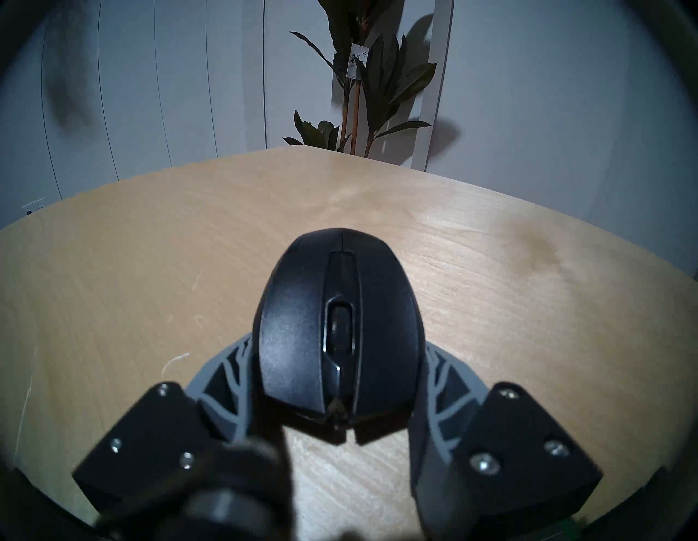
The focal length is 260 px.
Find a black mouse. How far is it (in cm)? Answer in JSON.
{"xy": [338, 331], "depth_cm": 8.5}
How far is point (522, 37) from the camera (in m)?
0.827
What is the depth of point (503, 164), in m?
1.113
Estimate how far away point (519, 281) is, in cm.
16.8
